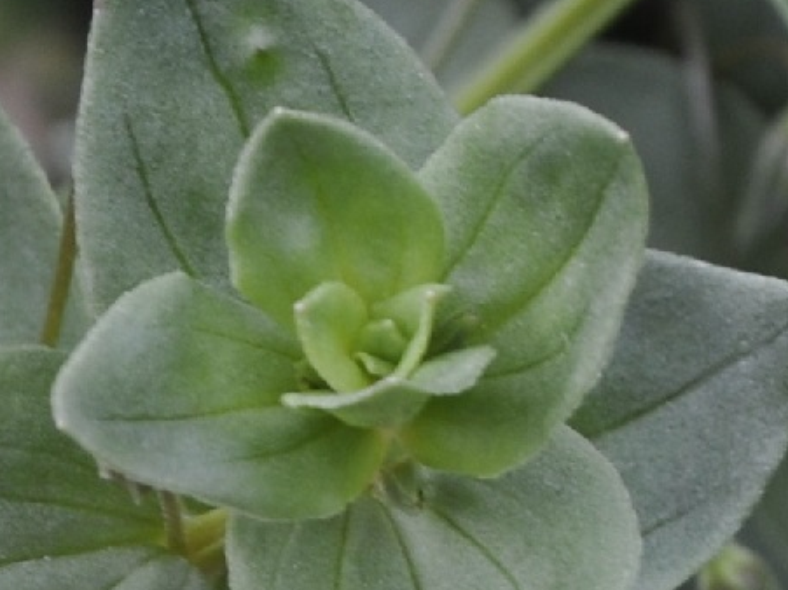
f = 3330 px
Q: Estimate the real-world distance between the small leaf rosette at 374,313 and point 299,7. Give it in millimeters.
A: 9mm
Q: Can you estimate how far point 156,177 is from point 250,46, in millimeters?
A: 4mm
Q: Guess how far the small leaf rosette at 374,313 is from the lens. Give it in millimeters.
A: 93mm
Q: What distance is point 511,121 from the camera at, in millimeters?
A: 89mm
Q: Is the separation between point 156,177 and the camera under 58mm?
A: no
